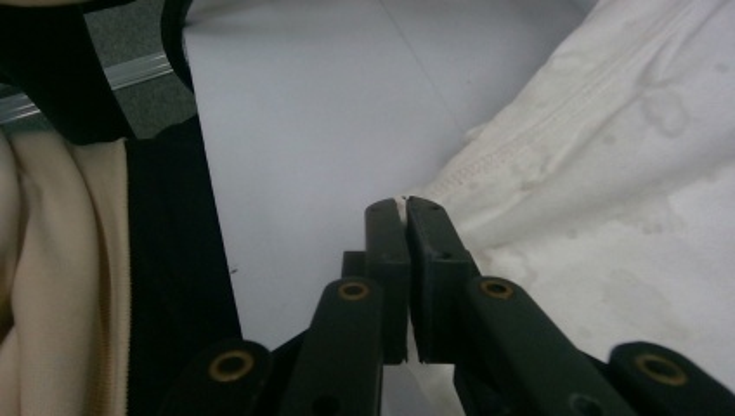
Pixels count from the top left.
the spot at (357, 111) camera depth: 7.0 in.
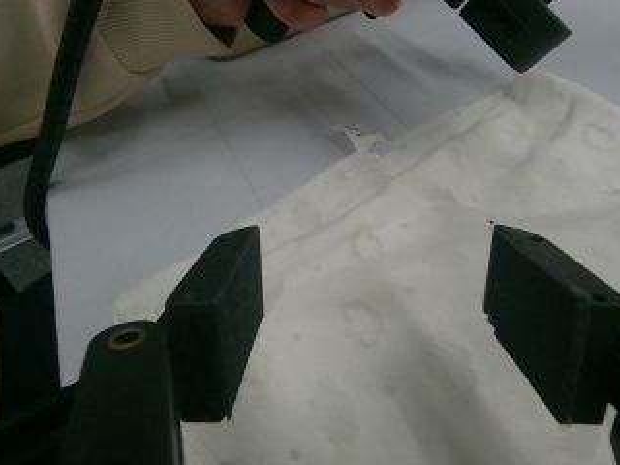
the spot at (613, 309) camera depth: 2.6 in.
